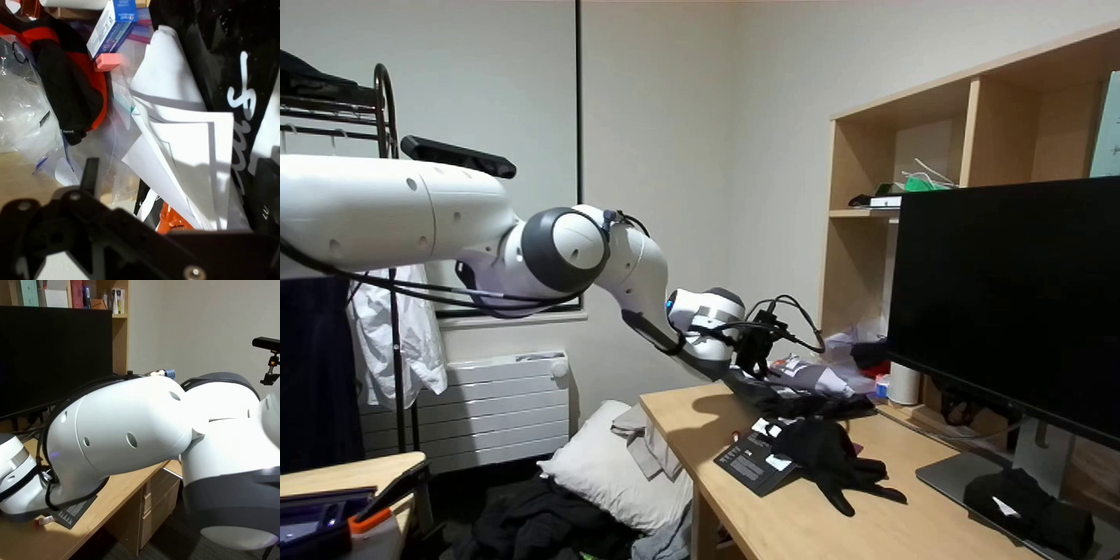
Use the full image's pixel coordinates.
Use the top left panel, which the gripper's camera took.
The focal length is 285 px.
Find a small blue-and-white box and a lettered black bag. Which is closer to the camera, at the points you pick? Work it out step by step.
Small blue-and-white box: at (111, 31), depth ≈ 35.4 cm
Lettered black bag: at (264, 77), depth ≈ 19.0 cm
Compare the depths: 19.0 < 35.4
Closer: lettered black bag
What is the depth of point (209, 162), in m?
0.170
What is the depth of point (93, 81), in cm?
41.4
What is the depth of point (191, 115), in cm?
17.3
